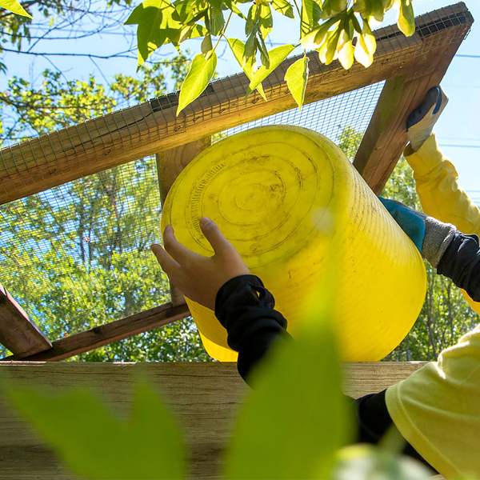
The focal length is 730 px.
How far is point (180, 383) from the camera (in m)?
1.175
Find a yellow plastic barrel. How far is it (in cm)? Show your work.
Position in the image: (291, 238)
Edge pixels: (198, 157), (414, 320)
Apparent size = √((414 - 198)² + (320 - 157)²) = 271 px
Physical size ≈ 47.1 cm
Depth = focal length · physical size / apparent size = 730 · 47.1 / 271 = 126.9 cm
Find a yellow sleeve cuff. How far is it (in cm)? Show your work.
Position in the image: (424, 157)
Edge pixels: (413, 170), (437, 144)
Apparent size = √((437 - 413)² + (170 - 144)²) = 35 px
Physical size ≈ 7.9 cm
Depth = focal length · physical size / apparent size = 730 · 7.9 / 35 = 164.8 cm
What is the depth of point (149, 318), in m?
2.212
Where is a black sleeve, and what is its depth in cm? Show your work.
Position in the image: (249, 320)
Edge pixels: (240, 276), (247, 382)
Apparent size = √((247 - 240)² + (382 - 276)²) = 106 px
Physical size ≈ 15.1 cm
Depth = focal length · physical size / apparent size = 730 · 15.1 / 106 = 104.0 cm
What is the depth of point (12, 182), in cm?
143.4
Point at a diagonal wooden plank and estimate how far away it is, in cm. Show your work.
Position in the image: (398, 110)
Edge pixels: (363, 177), (469, 14)
Apparent size = √((469 - 363)² + (177 - 14)²) = 194 px
Physical size ≈ 44.9 cm
Depth = focal length · physical size / apparent size = 730 · 44.9 / 194 = 169.0 cm
